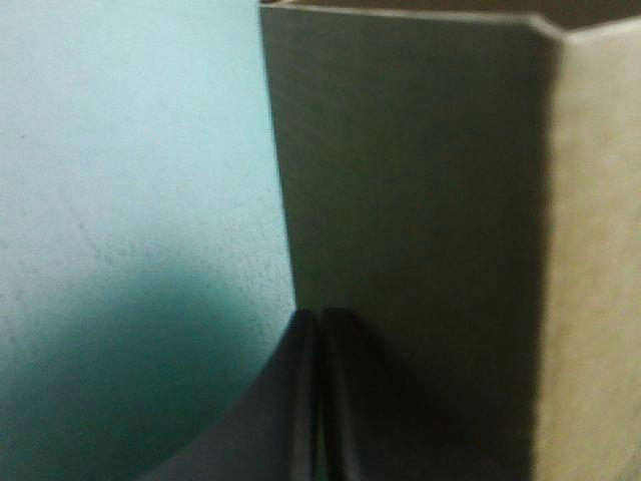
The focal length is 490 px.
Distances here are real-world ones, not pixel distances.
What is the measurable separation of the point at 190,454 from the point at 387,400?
0.031 m

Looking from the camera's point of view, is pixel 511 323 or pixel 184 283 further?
pixel 184 283

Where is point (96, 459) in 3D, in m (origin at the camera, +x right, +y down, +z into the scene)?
(-0.132, 0.147, 0.301)

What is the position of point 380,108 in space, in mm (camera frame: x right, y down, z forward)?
(10, -18, 81)

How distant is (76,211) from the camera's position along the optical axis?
1.166 feet

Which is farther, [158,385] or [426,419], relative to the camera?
[158,385]

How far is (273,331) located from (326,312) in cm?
32.3

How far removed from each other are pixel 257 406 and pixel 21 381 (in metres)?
0.279

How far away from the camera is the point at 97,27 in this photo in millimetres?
435

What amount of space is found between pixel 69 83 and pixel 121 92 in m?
0.042

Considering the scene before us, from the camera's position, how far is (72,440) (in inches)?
11.69

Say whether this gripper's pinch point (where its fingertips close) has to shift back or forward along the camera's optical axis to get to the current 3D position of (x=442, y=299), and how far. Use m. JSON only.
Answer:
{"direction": "back", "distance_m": 0.043}

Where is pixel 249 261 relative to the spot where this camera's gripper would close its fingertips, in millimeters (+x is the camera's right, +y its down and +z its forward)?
(-61, 9, 319)

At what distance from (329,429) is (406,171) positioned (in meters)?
0.056

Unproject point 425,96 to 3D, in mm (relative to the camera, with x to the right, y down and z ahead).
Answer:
(15, -17, 69)

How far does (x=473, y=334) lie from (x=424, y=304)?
0.039ft

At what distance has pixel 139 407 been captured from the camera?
0.328m

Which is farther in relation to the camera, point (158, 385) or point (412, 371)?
point (158, 385)

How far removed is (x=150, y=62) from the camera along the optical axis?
460 millimetres

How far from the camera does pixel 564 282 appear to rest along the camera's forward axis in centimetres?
6.1

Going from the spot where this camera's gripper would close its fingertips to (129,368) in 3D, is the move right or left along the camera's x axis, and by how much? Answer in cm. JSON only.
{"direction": "left", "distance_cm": 12.7}

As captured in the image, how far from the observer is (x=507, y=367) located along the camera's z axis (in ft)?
0.219

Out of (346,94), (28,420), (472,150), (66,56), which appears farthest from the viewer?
(66,56)

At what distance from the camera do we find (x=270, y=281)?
44.6cm

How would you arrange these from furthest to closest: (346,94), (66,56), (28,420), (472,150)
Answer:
(66,56)
(28,420)
(346,94)
(472,150)

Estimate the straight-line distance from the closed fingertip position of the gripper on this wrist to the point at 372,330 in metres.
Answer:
0.019

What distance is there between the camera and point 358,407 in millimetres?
76
